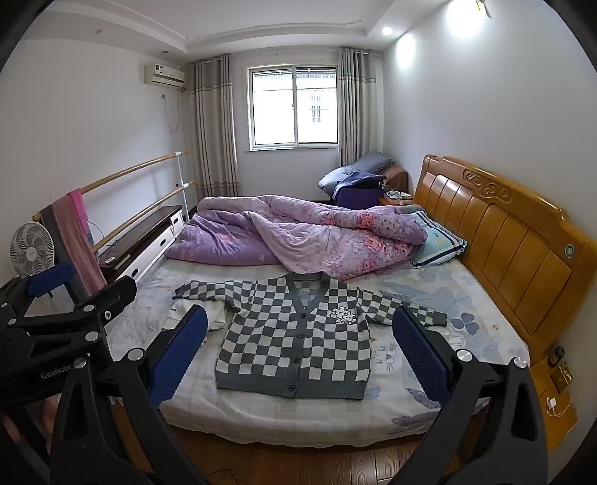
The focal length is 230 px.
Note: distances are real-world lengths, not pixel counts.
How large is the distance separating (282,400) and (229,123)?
11.847 feet

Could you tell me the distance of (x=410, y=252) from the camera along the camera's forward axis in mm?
1271

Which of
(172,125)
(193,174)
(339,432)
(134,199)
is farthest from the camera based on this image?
(193,174)

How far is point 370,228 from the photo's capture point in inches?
50.33

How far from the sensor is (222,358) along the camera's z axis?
75.1 cm

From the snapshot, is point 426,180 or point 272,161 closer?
point 426,180

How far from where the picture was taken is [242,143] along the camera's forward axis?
337.5 centimetres

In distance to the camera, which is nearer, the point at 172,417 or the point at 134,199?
the point at 172,417

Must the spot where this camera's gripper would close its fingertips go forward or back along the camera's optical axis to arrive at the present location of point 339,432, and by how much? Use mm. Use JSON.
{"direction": "forward", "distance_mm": 380}

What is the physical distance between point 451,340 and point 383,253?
1.979ft

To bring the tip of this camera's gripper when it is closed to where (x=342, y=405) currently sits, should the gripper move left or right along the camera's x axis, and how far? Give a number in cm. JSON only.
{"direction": "right", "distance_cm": 13.6}

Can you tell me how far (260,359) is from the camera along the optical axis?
0.753m

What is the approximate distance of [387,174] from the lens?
2.587 meters

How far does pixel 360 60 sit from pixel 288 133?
1723mm

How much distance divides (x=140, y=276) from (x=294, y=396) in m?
1.969

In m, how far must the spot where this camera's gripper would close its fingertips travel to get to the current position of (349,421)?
0.672

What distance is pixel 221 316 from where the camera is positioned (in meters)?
0.911

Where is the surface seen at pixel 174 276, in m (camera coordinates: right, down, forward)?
(-0.739, 0.196, 1.200)

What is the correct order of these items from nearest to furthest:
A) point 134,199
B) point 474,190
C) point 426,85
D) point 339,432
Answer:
point 339,432 → point 474,190 → point 426,85 → point 134,199

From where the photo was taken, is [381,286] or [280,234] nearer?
[381,286]

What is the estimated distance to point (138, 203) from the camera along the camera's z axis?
88.00 inches

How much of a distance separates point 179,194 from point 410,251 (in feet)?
9.879

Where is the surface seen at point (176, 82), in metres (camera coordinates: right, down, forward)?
(-1.887, -2.461, 2.477)

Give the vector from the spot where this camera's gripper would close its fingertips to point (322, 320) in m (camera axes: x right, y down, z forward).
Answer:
(0.099, 0.292, 0.805)

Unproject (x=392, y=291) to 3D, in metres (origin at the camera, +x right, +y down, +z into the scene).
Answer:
(0.477, 0.249, 1.084)

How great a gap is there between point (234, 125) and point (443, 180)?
3.093m

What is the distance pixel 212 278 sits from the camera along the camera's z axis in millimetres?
1198
